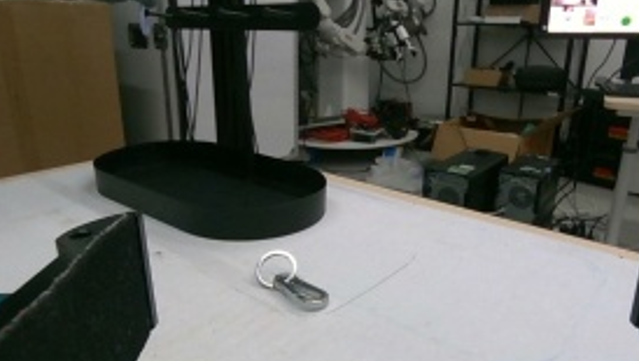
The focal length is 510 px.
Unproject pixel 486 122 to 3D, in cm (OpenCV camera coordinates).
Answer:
(94.4, -32.7, 284.9)

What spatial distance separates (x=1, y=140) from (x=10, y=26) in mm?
365

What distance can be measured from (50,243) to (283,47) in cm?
205.6

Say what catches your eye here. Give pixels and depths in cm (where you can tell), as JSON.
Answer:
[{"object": "key ring", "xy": [295, 280]}, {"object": "tray", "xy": [211, 194], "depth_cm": 56.1}]

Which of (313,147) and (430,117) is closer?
(313,147)

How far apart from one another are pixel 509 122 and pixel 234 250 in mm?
2659

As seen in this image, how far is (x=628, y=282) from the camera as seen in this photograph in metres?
0.363

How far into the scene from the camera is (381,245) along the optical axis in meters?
0.432

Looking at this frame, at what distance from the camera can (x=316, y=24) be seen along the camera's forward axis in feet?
1.520

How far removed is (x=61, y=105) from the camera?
1.800 meters

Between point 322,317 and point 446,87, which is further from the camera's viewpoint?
point 446,87

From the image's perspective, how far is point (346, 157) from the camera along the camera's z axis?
3.206m

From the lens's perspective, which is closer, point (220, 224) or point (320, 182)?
point (220, 224)

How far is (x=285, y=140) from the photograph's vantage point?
2550 mm

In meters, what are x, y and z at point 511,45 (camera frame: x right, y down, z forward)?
(1.206, -0.844, 3.172)

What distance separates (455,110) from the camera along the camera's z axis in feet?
11.383

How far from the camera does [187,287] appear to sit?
363mm

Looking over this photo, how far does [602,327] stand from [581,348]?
0.032m
